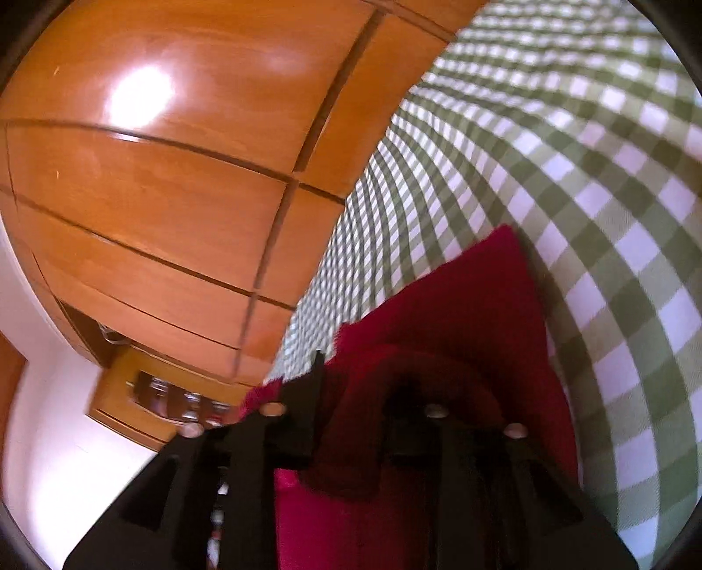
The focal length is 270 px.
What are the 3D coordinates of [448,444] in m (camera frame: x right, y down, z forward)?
(0.029, 0.044, 0.066)

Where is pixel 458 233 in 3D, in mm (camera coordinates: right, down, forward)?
(70, -37, 158)

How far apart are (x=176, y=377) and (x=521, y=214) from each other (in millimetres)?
2496

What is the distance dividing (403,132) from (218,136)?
1.131 feet

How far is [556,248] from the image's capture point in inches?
3.34

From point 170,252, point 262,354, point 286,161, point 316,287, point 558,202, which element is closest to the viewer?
point 558,202

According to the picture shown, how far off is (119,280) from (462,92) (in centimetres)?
109.3

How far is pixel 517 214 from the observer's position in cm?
11.1

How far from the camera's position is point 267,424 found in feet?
0.243

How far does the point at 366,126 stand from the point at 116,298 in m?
1.104

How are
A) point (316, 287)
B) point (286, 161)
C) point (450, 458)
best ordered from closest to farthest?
point (450, 458) → point (286, 161) → point (316, 287)

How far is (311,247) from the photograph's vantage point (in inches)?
24.42

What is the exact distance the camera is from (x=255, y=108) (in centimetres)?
36.9

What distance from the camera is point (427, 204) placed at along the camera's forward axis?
21.1cm

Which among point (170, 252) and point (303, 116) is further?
point (170, 252)

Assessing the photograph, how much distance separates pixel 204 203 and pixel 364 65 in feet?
1.441

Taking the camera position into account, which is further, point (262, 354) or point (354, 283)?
point (262, 354)

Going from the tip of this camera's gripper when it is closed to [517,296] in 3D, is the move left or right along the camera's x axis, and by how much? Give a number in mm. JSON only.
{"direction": "right", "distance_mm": 72}

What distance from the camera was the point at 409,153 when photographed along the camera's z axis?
27.4 centimetres

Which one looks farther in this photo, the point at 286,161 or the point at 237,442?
the point at 286,161

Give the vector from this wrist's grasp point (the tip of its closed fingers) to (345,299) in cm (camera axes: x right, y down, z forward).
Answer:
(-0.4, -2.7, 21.5)

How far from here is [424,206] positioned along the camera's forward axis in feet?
0.700

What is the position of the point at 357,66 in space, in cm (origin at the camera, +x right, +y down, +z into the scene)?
(1.5, -35.1, 31.2)

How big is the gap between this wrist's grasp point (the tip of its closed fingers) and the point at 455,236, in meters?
0.103

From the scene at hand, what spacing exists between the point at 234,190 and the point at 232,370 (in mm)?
960

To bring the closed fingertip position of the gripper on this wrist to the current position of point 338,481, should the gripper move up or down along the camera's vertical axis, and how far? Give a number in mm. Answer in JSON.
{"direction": "down", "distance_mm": 33}

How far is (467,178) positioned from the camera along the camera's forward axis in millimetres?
160
